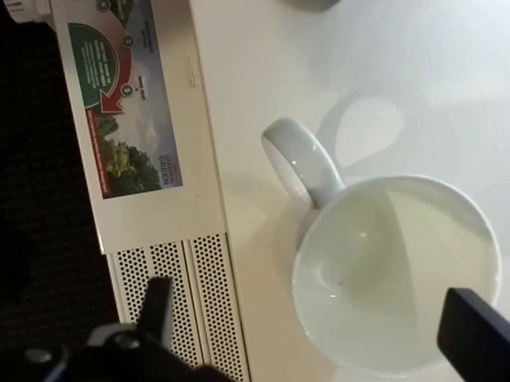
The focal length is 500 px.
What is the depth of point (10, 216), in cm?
108.3
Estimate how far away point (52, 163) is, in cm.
107.2
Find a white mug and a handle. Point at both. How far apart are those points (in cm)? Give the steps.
White mug: at (398, 244), depth ~ 29.2 cm
Handle: at (301, 163), depth ~ 21.7 cm
Gap across the image ~ 7.8 cm
Depth gap = 29.2 - 21.7 = 7.5 cm
Distance = sqrt(gap across the image**2 + depth gap**2) = sqrt(7.8**2 + 7.5**2) = 10.8 cm
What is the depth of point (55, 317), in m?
1.133
